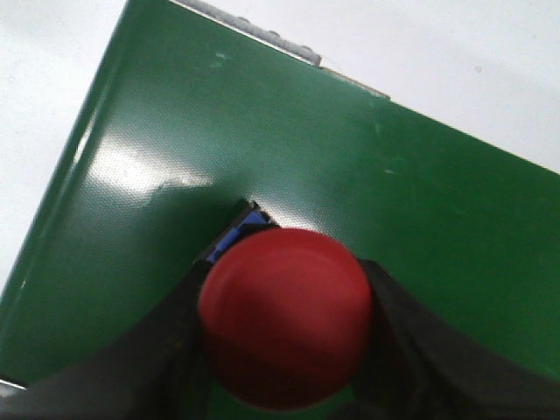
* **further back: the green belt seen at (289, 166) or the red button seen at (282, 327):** The green belt.
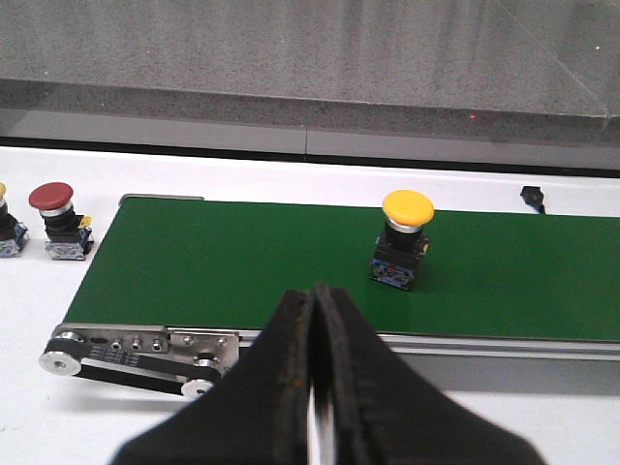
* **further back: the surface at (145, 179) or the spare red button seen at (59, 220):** The surface at (145, 179).
